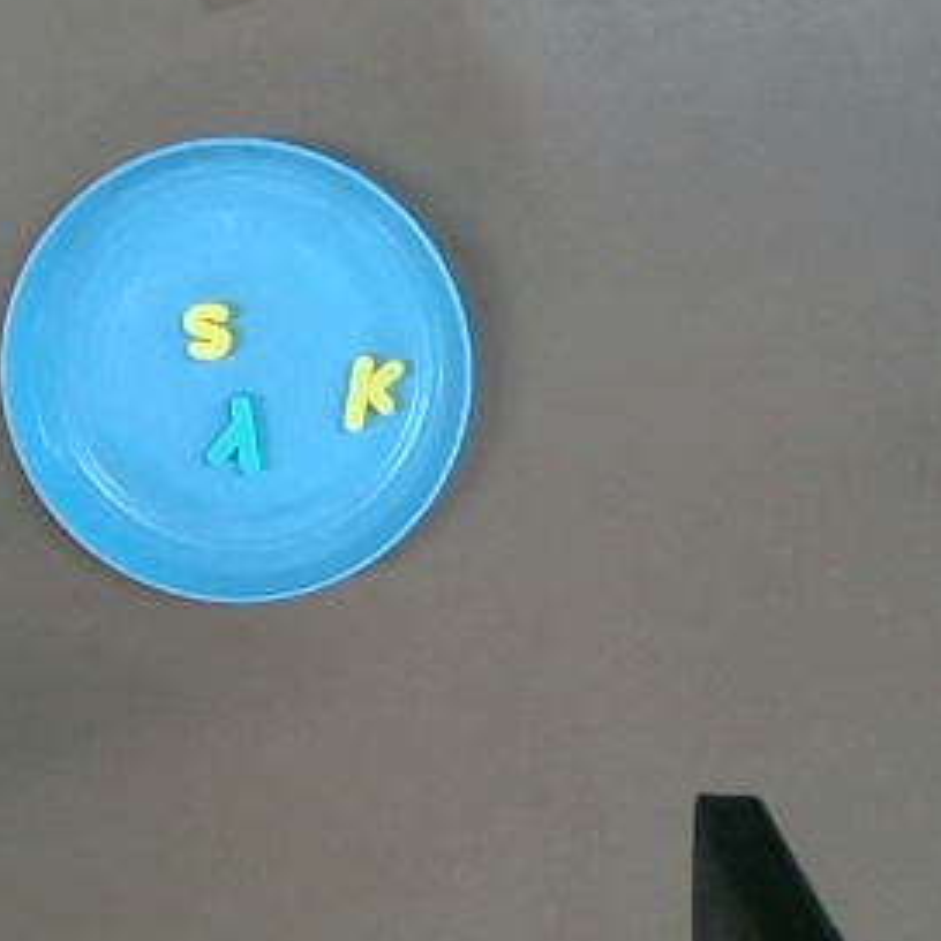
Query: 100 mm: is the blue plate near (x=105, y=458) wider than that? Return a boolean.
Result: True
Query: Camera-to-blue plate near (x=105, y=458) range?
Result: Its depth is about 583 mm.
